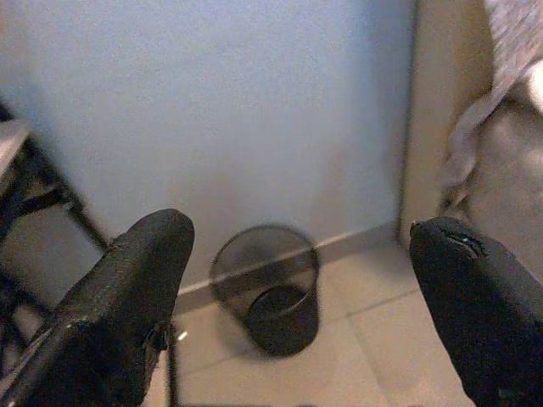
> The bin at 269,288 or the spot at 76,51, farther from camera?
the bin at 269,288
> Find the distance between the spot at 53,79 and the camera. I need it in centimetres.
58.4 cm
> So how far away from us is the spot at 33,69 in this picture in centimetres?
56.7 cm
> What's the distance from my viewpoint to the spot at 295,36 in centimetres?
63.5 cm
